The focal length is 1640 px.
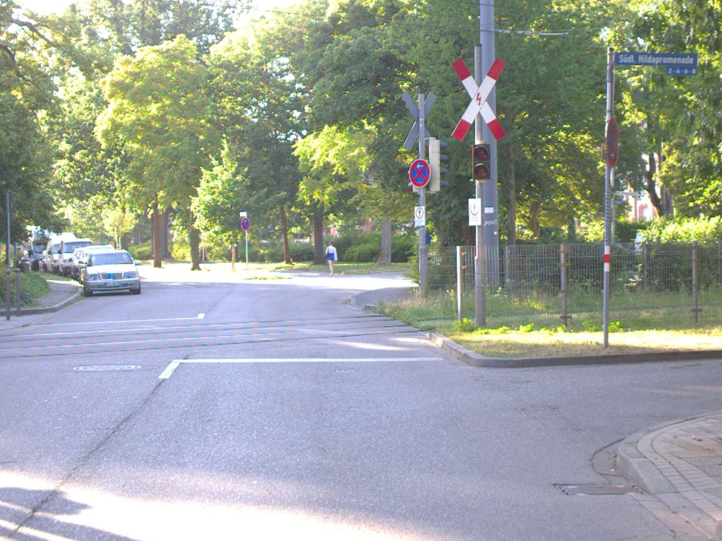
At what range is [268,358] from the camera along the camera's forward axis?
2134cm

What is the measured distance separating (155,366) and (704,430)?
869 cm

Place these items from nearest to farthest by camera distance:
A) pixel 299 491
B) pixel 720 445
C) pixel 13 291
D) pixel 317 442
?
pixel 299 491 < pixel 720 445 < pixel 317 442 < pixel 13 291

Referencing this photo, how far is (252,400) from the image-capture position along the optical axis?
15928mm

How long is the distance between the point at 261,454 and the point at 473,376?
6.42m

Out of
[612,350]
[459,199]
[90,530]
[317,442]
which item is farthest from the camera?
[459,199]

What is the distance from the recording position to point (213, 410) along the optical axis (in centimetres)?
1510

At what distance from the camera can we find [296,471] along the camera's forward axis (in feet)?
37.2

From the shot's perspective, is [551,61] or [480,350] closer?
[480,350]

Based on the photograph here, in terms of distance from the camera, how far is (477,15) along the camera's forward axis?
38.1 meters

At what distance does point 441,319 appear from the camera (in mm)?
28583

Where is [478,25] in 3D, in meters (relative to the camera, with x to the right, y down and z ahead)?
(2.67, -5.52, 37.23)

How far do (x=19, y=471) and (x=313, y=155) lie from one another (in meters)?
68.3

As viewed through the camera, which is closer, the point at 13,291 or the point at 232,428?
the point at 232,428

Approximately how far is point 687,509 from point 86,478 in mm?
4098

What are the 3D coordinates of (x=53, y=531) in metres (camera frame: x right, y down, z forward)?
(-1.68, 1.42, 8.98)

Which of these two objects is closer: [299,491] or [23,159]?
[299,491]

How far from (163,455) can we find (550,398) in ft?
16.3

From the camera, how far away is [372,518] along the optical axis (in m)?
9.24

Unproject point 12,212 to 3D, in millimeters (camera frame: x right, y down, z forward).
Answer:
(-11432, -1889, 53963)

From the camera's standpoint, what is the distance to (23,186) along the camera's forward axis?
2171 inches

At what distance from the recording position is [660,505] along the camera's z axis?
9.81m

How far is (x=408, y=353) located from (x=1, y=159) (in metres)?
35.0
